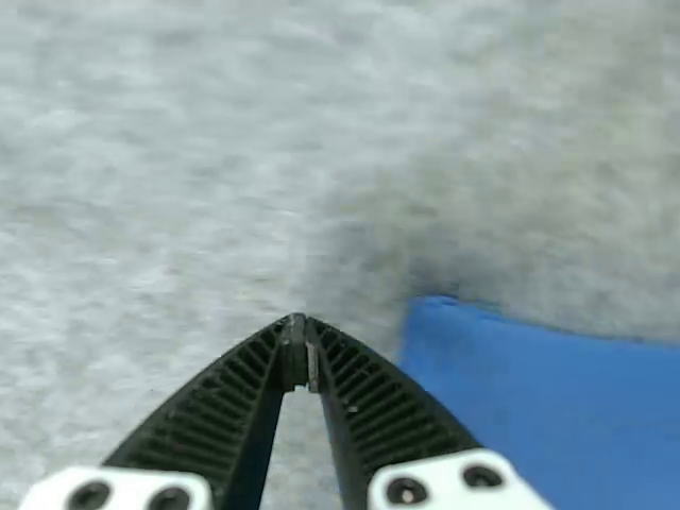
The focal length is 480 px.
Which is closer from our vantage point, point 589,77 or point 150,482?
point 150,482

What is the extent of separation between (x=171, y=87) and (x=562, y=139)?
86 millimetres

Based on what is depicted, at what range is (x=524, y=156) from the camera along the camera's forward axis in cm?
10.9

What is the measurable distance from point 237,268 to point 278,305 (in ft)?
0.05

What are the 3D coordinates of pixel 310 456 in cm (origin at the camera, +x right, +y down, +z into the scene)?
(-0.6, 6.6, 15.7)

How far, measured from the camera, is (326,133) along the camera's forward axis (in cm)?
10.7

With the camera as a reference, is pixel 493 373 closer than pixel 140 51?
No

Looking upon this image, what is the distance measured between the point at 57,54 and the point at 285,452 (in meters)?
0.13

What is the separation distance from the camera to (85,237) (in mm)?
121

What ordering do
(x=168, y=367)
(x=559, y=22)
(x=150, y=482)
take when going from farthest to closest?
(x=168, y=367) > (x=559, y=22) > (x=150, y=482)

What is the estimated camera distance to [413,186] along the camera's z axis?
113 mm

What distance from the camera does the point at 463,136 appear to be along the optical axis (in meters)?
0.11

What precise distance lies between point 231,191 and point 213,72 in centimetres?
2.7

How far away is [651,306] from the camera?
0.420 ft

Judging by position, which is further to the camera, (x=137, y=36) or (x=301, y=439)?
(x=301, y=439)

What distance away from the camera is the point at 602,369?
132 mm

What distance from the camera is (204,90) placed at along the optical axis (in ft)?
0.34

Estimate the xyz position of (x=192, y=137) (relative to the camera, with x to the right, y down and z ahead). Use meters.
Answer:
(-0.030, -0.025, 0.108)

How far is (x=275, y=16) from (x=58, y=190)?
65mm

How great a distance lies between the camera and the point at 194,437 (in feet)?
0.28

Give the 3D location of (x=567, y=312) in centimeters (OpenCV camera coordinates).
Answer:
(6.4, 1.6, 12.9)

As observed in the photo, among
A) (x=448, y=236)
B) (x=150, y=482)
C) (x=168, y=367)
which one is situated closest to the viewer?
(x=150, y=482)

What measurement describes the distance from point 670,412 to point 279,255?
0.12 meters
